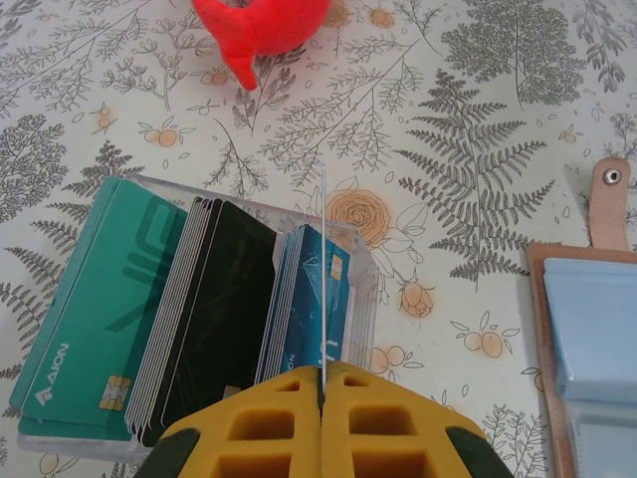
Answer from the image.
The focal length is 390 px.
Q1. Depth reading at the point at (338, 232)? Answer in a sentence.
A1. The z-distance from the camera to the point at (338, 232) is 21.9 cm.

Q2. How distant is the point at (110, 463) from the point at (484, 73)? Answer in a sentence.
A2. The 3D distance between the point at (484, 73) and the point at (110, 463) comes to 32.5 cm.

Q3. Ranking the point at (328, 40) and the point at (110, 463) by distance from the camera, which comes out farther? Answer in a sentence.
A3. Ranking the point at (328, 40) and the point at (110, 463) by depth, the farther comes out as the point at (328, 40).

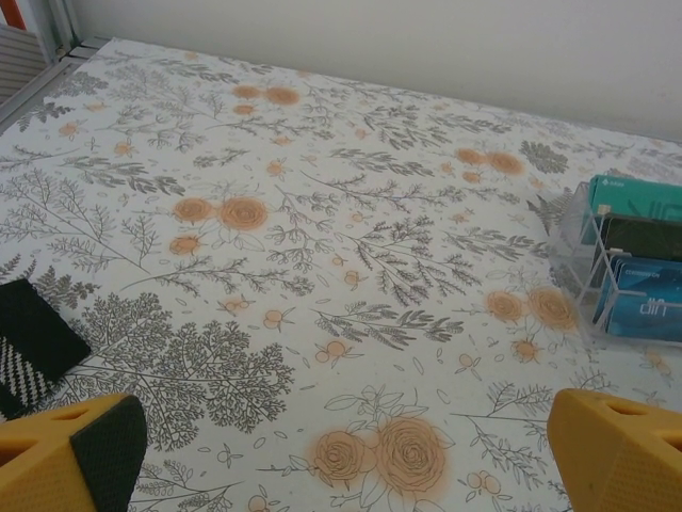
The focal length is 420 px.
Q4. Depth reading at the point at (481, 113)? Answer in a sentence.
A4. The z-distance from the camera to the point at (481, 113) is 53.0 cm.

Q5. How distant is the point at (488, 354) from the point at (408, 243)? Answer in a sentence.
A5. The 3D distance between the point at (408, 243) and the point at (488, 354) comes to 11.1 cm.

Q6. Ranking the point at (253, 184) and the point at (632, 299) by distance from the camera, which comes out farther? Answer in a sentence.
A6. Ranking the point at (253, 184) and the point at (632, 299) by depth, the farther comes out as the point at (253, 184).

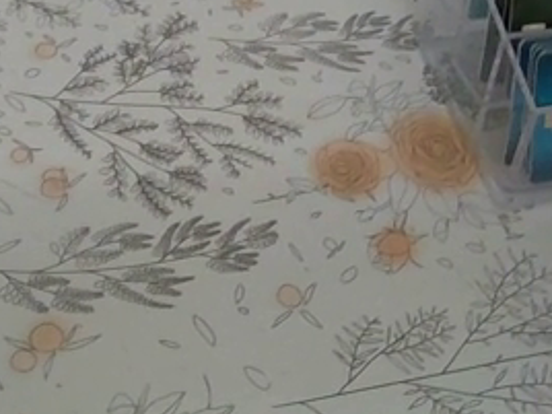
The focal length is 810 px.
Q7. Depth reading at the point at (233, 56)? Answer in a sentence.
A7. The z-distance from the camera to the point at (233, 56) is 36.2 cm.

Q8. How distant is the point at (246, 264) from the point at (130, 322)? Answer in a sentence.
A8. The 3D distance between the point at (130, 322) and the point at (246, 264) comes to 5.0 cm.

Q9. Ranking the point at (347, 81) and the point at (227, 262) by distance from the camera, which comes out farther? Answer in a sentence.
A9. Ranking the point at (347, 81) and the point at (227, 262) by depth, the farther comes out as the point at (347, 81).

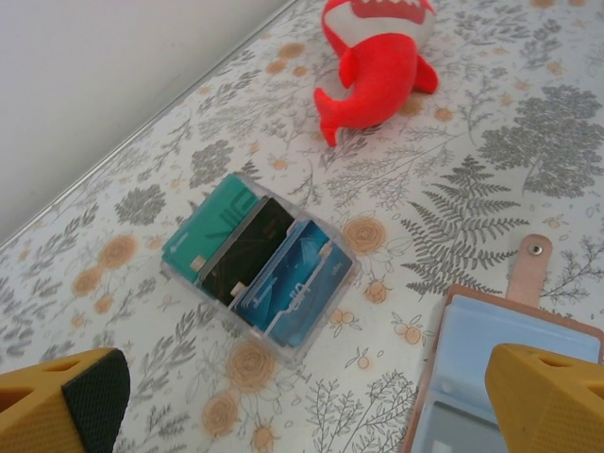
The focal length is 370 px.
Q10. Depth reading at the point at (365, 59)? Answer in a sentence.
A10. The z-distance from the camera to the point at (365, 59) is 39.1 cm.

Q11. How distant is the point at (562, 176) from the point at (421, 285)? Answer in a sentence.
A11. The 3D distance between the point at (421, 285) and the point at (562, 176) comes to 17.1 cm.

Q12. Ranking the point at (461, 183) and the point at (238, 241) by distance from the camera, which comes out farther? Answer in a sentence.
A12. Ranking the point at (461, 183) and the point at (238, 241) by depth, the farther comes out as the point at (461, 183).

